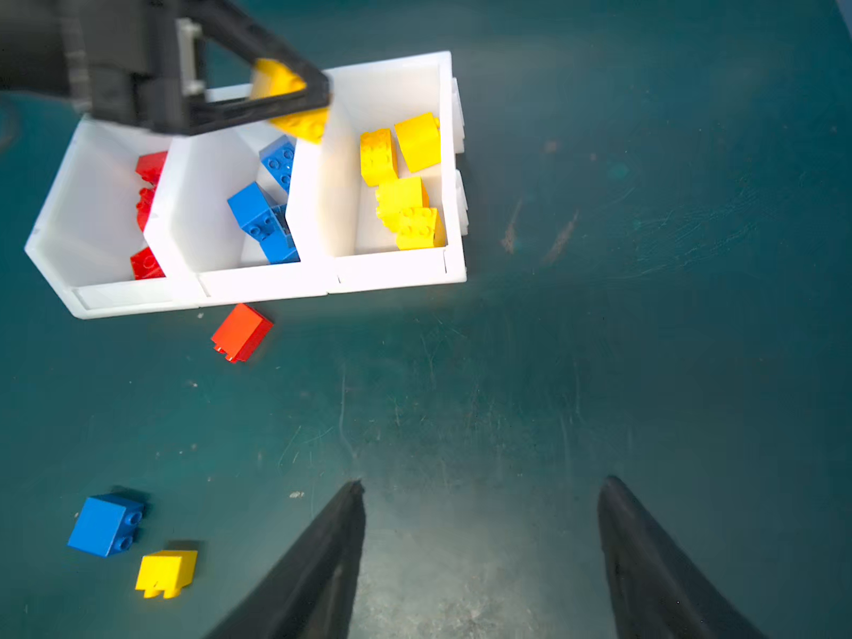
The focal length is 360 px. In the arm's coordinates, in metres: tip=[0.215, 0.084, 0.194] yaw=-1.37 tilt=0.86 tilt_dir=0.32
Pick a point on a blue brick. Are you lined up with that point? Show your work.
Blue brick: at (110, 515)
Spot straight below the gripper: (502, 470)
Gap right in the picture: about -0.299 m
Gap up in the picture: about -0.029 m
Picture right, in the arm's axes = (cos(yaw), sin(yaw)) = (cos(-1.37), sin(-1.37)) = (0.199, -0.980)
Picture up, in the arm's axes = (-sin(yaw), cos(yaw)) = (0.980, 0.199)
Move = gap right * picture right + gap up * picture up = -0.299 * (0.199, -0.980) + (-0.029) * (0.980, 0.199) = (-0.088, 0.287) m
Target = tip + move = (0.215, 0.084) + (-0.088, 0.287) = (0.127, 0.371) m
Length of the move = sqrt((-0.088)^2 + 0.287^2) = 0.300 m
Lined up (within 0.02 m)? 0.300 >= 0.02, so no
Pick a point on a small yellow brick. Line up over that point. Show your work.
Small yellow brick: at (401, 194)
Spot straight below the gripper: (502, 470)
Gap right in the picture: about -0.079 m
Gap up in the picture: about 0.211 m
Picture right, in the arm's axes = (cos(yaw), sin(yaw)) = (cos(-1.37), sin(-1.37)) = (0.199, -0.980)
Picture up, in the arm's axes = (-sin(yaw), cos(yaw)) = (0.980, 0.199)
Move = gap right * picture right + gap up * picture up = -0.079 * (0.199, -0.980) + 0.211 * (0.980, 0.199) = (0.191, 0.119) m
Target = tip + move = (0.215, 0.084) + (0.191, 0.119) = (0.406, 0.203) m
Length of the move = sqrt(0.191^2 + 0.119^2) = 0.225 m
Already lined up (within 0.02 m)? 0.225 >= 0.02, so no
